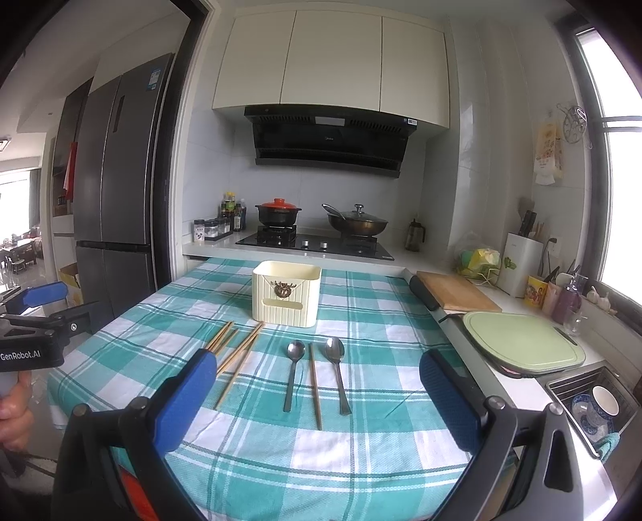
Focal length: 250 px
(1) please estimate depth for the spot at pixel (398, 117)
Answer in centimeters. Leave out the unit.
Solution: 99.1
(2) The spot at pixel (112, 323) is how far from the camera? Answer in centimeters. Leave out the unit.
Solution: 46.2
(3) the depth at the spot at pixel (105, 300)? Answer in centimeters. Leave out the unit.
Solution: 114.5
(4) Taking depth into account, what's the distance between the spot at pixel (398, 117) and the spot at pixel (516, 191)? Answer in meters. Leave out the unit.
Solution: 0.671
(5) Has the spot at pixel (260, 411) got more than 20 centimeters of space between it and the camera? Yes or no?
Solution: Yes.
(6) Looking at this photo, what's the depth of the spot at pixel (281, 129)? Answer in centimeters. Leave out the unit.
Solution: 120.6
